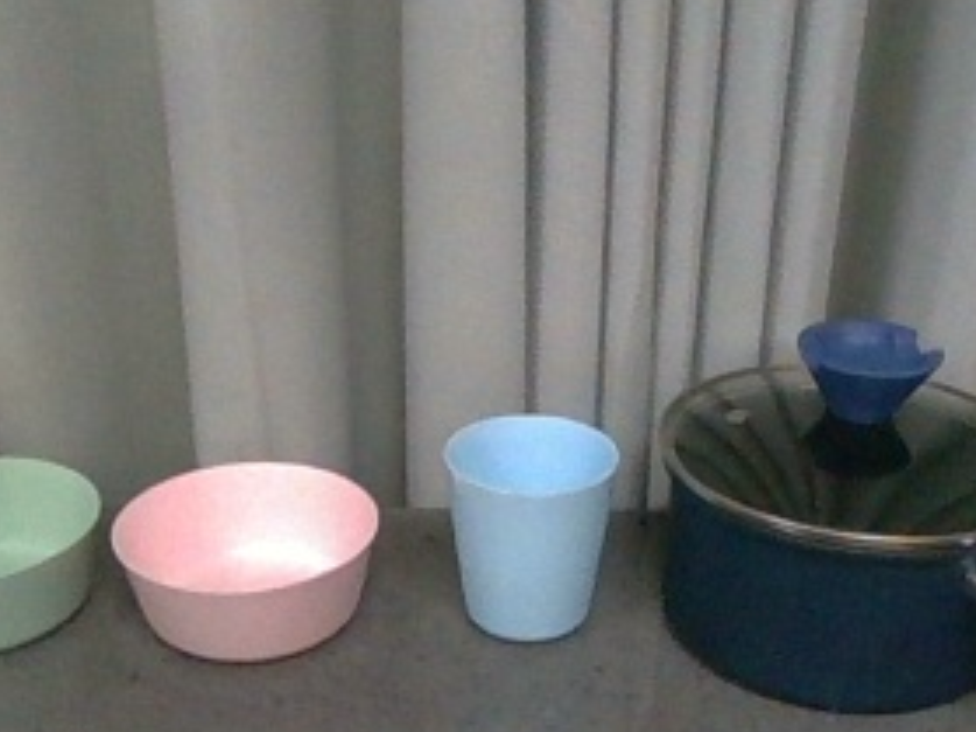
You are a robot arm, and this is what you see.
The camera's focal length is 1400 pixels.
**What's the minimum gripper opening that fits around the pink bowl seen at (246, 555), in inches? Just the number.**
4.4

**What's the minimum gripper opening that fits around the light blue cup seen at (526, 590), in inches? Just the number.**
2.4

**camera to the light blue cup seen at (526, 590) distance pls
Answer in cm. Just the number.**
60.0

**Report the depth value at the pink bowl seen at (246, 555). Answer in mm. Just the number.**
656

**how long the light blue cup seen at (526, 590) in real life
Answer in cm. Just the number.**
10.3

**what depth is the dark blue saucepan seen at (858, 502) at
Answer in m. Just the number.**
0.548

